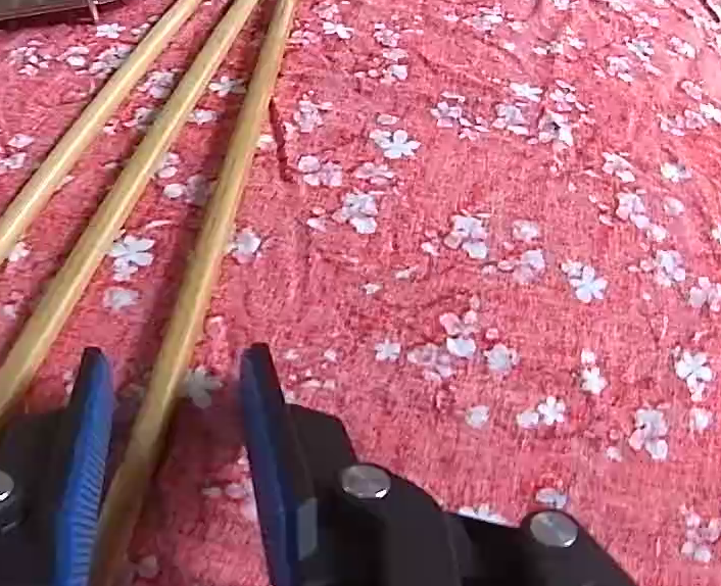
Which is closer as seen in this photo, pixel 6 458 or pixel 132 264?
pixel 6 458

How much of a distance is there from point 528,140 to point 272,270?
88 mm

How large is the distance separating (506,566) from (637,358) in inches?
3.29

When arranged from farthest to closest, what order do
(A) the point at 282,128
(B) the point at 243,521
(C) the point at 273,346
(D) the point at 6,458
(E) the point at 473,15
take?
1. (E) the point at 473,15
2. (A) the point at 282,128
3. (C) the point at 273,346
4. (B) the point at 243,521
5. (D) the point at 6,458

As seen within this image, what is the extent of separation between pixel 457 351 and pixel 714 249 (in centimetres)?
9.1

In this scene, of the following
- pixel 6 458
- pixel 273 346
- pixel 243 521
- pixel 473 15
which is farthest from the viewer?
pixel 473 15

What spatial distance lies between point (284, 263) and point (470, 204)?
0.171ft

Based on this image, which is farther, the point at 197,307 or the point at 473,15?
the point at 473,15

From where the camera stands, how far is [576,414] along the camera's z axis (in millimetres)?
137

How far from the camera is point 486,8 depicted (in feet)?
0.702

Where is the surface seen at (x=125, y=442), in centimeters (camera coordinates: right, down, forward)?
(-4.7, 3.2, 12.1)

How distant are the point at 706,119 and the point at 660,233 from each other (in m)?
0.067

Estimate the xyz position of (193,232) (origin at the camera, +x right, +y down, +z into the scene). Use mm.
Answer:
(-41, -15, 150)

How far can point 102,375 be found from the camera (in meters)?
0.105

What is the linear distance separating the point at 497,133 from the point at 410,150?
2.9 cm

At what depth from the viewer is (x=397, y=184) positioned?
0.164 meters

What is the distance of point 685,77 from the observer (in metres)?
0.209

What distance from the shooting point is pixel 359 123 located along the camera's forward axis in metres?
0.176

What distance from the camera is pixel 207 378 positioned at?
132 mm

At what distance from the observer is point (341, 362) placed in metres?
0.137

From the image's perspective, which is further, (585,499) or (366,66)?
(366,66)

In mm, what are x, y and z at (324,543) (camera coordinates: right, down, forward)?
(-3, 33, 78)

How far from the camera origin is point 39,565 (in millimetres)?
64
